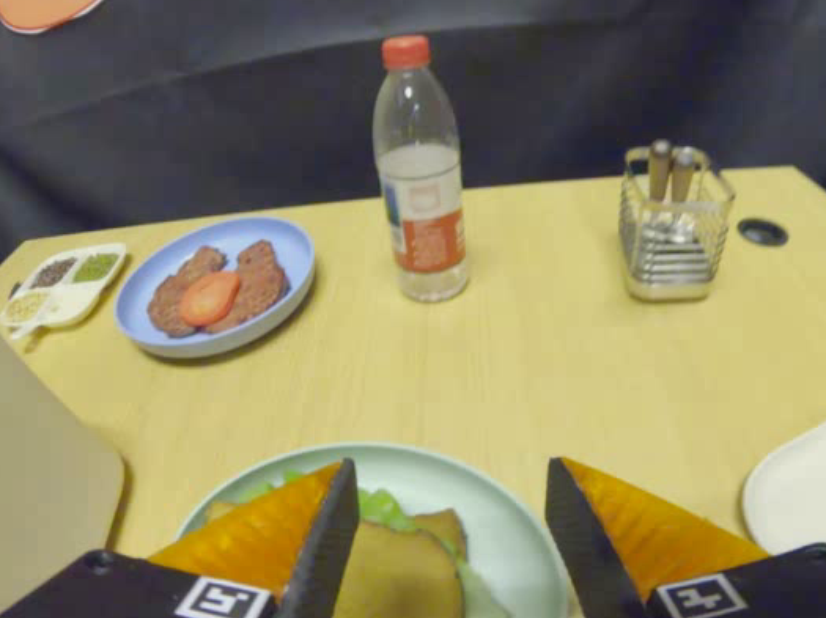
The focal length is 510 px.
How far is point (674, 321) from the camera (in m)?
0.374
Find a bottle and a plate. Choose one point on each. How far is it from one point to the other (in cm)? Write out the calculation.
Bottle: pixel (416, 142), depth ≈ 35.2 cm
Plate: pixel (499, 559), depth ≈ 20.6 cm
Gap across the image ≈ 26.9 cm
Depth gap = 35.2 − 20.6 = 14.6 cm
Total distance = √(gap across the image² + depth gap²) = √(26.9² + 14.6²) = 30.6 cm
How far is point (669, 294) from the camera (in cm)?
39.1
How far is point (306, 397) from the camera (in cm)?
34.1
